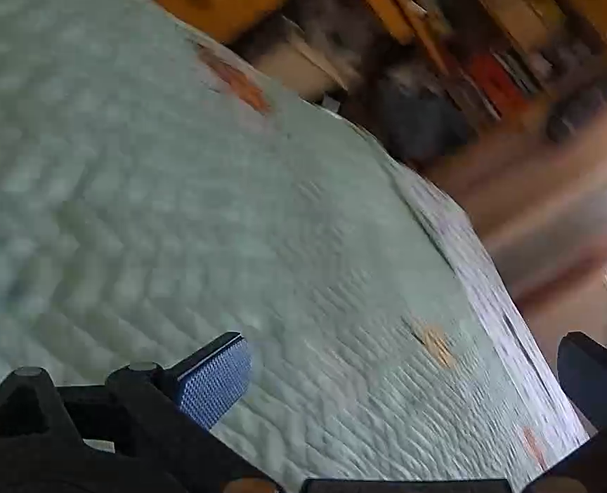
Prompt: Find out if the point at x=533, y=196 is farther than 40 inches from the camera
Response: yes

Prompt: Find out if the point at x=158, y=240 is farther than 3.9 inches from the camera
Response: yes

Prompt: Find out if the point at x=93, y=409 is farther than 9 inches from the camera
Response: no

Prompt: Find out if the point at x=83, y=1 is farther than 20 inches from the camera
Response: no

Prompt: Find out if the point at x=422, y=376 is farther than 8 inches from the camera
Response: yes

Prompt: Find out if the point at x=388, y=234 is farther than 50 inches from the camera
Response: no

